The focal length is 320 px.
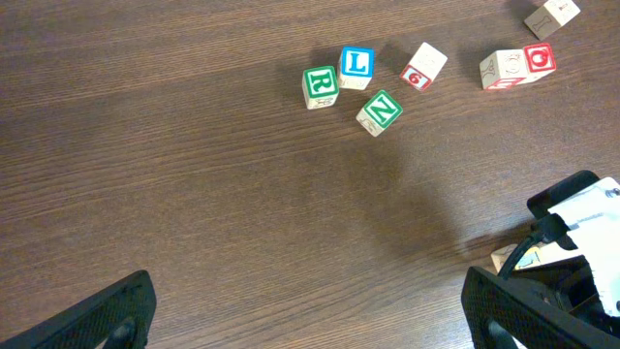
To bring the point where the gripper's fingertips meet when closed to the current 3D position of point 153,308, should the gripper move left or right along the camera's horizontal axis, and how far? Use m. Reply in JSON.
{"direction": "left", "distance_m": 0.047}

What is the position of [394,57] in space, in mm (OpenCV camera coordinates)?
(94, -130, 348)

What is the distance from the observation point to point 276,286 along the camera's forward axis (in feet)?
1.00

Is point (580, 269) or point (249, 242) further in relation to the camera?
point (249, 242)

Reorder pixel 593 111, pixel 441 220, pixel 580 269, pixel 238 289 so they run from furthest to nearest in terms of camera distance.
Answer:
pixel 593 111 > pixel 441 220 > pixel 238 289 > pixel 580 269

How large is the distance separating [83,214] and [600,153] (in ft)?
1.81

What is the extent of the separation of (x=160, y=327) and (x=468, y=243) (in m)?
0.31

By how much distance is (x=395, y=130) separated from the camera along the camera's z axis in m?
0.34

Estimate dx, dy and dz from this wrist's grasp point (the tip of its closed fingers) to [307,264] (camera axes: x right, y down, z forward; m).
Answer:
(-0.002, 0.054, 0.215)

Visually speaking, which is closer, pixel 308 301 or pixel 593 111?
pixel 308 301

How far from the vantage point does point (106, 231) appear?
0.30m

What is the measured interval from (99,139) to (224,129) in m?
0.12

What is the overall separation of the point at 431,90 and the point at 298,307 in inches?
10.54

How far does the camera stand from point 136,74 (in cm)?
32.5

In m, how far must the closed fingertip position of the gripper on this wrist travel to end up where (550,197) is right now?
0.19

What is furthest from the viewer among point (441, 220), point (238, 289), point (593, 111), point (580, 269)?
point (593, 111)

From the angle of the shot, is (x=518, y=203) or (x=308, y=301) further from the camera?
(x=518, y=203)

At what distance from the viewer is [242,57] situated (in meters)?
0.34

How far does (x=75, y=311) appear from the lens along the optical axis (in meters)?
0.07

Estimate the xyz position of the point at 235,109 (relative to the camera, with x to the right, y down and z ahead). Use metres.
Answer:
(-0.078, -0.069, 0.327)

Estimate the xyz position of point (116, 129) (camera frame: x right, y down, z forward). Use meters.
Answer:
(-0.196, -0.046, 0.316)

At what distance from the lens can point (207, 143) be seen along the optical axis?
320 millimetres

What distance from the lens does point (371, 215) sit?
321mm

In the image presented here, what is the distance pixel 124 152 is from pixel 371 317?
11.59 inches

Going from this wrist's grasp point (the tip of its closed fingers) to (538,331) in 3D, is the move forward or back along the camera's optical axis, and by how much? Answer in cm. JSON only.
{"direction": "back", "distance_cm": 3.0}

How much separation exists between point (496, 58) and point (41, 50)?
471 mm

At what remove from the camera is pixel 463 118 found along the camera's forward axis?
1.127 feet
